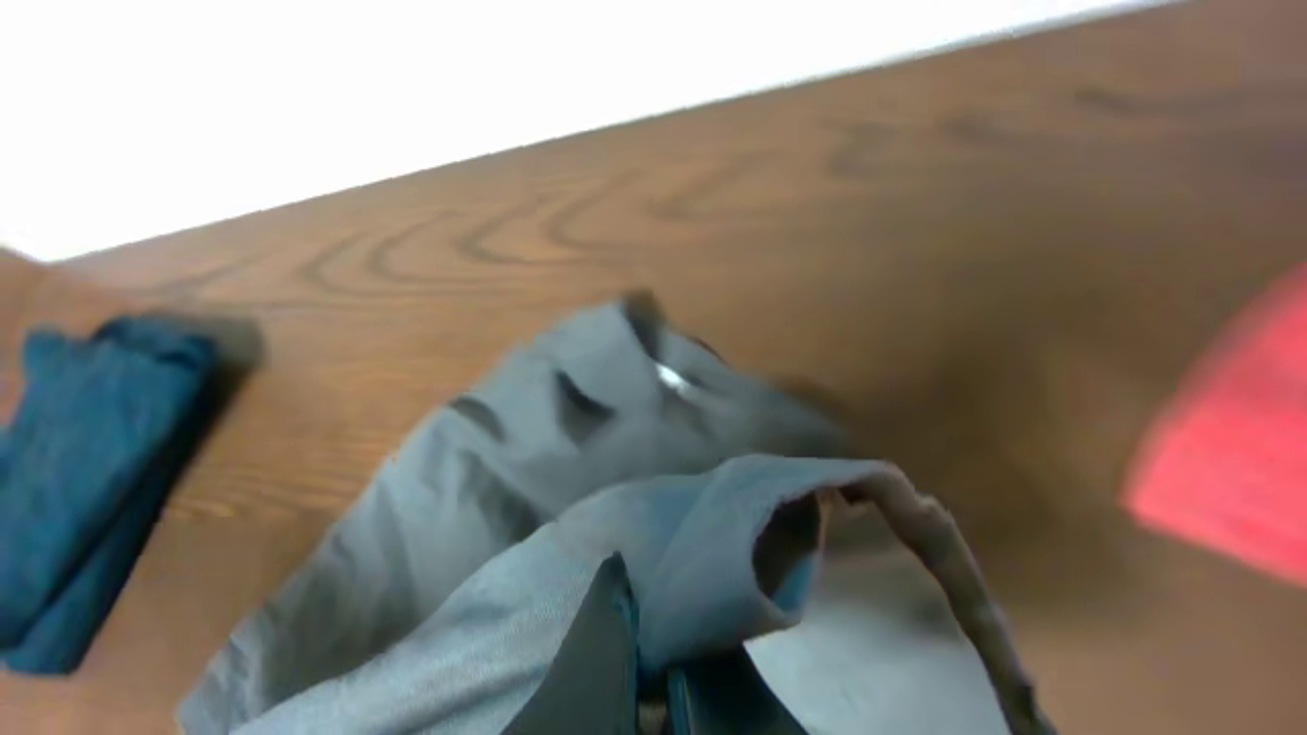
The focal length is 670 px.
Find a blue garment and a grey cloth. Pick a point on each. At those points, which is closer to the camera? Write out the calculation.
Blue garment: pixel (97, 442), depth ≈ 60.0 cm
Grey cloth: pixel (615, 411), depth ≈ 47.5 cm
Compare the depths: 47.5 < 60.0
Answer: grey cloth
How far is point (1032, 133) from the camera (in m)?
0.44
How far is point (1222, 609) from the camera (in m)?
0.32
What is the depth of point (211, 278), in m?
0.74
